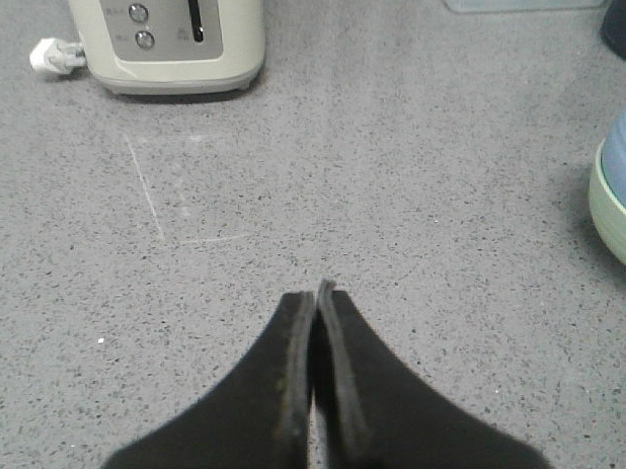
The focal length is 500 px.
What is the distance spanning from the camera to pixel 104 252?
0.324 m

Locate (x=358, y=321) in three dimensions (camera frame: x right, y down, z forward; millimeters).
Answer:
(9, 18, 105)

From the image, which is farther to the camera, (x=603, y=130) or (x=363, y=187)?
(x=603, y=130)

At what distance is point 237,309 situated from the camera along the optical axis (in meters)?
0.297

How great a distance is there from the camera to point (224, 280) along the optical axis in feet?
1.018

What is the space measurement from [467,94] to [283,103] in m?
0.169

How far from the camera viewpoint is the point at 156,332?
28.7cm

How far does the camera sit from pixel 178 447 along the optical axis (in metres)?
0.063

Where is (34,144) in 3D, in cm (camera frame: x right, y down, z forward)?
(-22.0, -7.1, 39.3)

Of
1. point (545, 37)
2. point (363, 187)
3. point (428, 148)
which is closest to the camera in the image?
point (363, 187)

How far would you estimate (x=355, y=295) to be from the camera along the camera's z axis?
0.305 meters

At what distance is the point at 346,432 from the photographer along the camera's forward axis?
0.071 meters

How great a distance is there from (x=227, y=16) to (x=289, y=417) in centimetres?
36.4

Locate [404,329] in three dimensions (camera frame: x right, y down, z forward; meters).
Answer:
(0.053, 0.055, 0.291)

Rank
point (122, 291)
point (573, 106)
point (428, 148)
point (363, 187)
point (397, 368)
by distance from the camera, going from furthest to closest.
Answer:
1. point (573, 106)
2. point (428, 148)
3. point (363, 187)
4. point (122, 291)
5. point (397, 368)

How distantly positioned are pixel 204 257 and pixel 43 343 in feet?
0.328

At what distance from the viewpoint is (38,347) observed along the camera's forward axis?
0.280m

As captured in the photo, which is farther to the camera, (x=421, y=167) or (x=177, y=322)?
(x=421, y=167)

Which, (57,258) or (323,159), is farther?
(323,159)

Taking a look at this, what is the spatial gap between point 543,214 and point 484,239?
53 millimetres

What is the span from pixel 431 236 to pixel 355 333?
0.250m

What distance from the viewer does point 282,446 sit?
0.210ft

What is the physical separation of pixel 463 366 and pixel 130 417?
0.580ft
